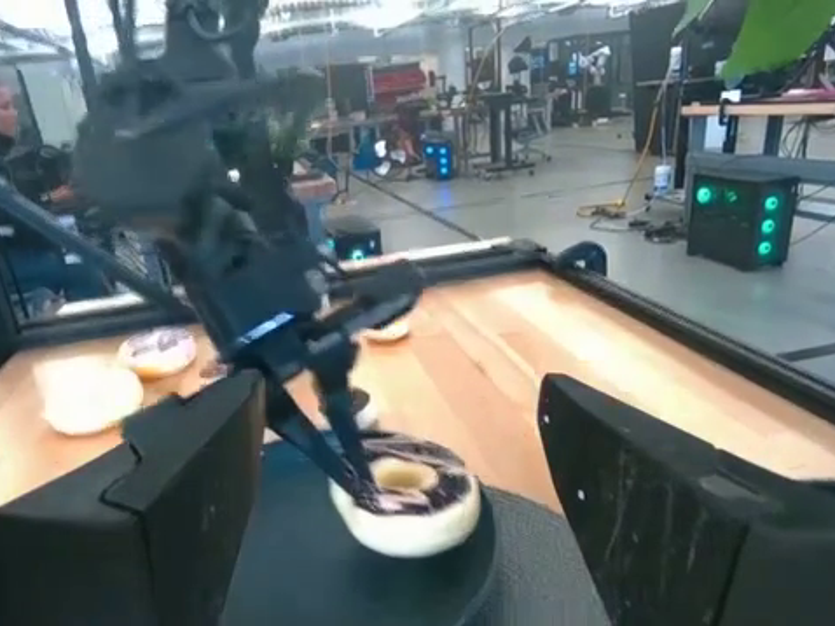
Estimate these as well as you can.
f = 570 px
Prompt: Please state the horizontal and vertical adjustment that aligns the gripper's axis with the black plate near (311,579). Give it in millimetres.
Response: 34 millimetres to the left, then 194 millimetres down

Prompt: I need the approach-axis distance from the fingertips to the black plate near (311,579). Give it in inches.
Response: around 6 inches

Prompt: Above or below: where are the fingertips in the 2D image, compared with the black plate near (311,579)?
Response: above

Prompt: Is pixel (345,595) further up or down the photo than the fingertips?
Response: down

